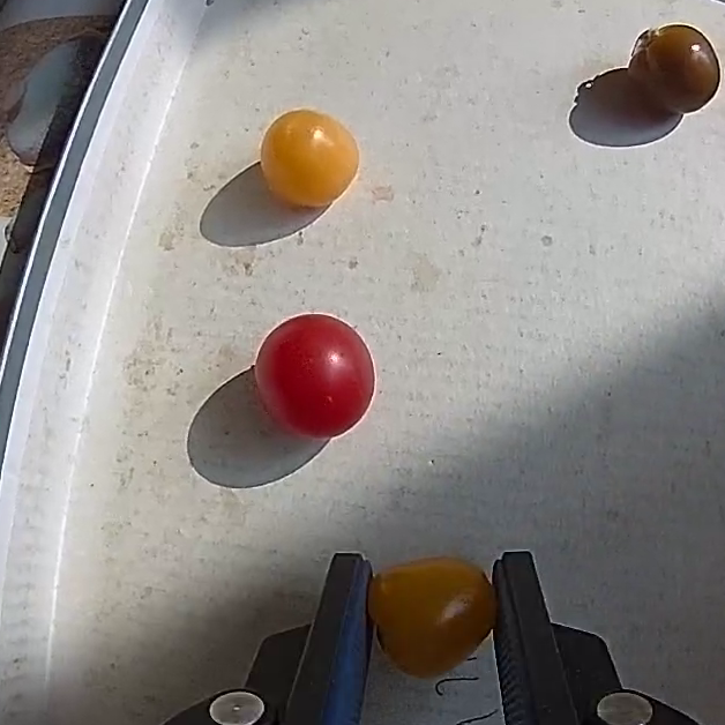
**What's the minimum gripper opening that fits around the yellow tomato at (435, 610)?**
2.0 cm.

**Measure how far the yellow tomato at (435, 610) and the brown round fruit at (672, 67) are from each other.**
12.9 cm.

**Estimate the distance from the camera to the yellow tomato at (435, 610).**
11.1 cm.

